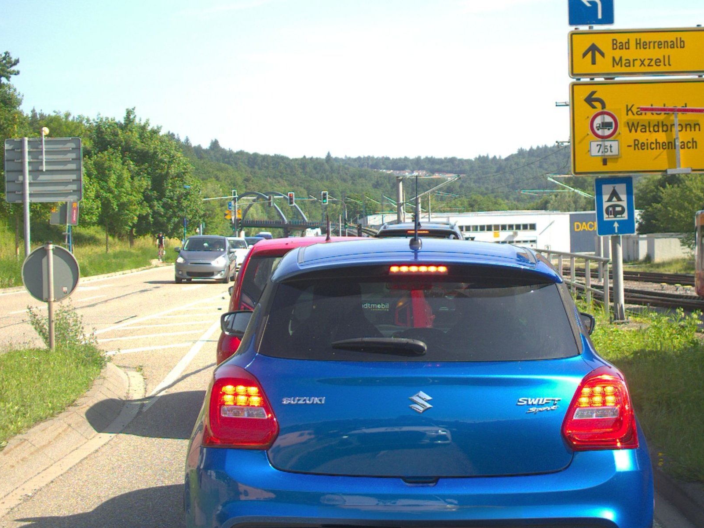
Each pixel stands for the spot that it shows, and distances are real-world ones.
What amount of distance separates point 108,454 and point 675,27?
455 inches

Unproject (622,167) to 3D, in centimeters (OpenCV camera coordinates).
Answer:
(344, -122, 1913)

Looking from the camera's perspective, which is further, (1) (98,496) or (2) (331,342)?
(1) (98,496)

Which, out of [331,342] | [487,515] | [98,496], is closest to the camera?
[487,515]

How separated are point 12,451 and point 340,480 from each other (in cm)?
474

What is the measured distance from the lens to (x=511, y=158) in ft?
63.7

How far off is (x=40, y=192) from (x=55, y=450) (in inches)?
2017

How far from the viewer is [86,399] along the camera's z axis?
39.7 ft

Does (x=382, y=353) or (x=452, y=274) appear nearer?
(x=452, y=274)

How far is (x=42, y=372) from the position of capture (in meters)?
13.0

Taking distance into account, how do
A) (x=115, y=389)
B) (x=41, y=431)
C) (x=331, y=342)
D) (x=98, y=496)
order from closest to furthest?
(x=331, y=342), (x=98, y=496), (x=41, y=431), (x=115, y=389)

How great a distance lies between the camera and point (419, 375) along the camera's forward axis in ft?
17.3

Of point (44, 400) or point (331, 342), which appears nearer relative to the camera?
point (331, 342)

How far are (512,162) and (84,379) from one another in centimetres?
779

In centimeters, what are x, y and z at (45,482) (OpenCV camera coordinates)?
(-189, 133, 927)

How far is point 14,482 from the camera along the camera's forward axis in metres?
8.84

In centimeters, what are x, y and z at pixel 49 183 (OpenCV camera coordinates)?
(-1209, -319, 6026)

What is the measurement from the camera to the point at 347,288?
536cm

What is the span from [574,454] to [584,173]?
1395 centimetres

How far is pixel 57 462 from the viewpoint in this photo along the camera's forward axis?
32.1 feet

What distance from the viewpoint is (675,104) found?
19.1 meters

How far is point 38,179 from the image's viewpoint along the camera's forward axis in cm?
6019

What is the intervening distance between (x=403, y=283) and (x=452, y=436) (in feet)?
2.10
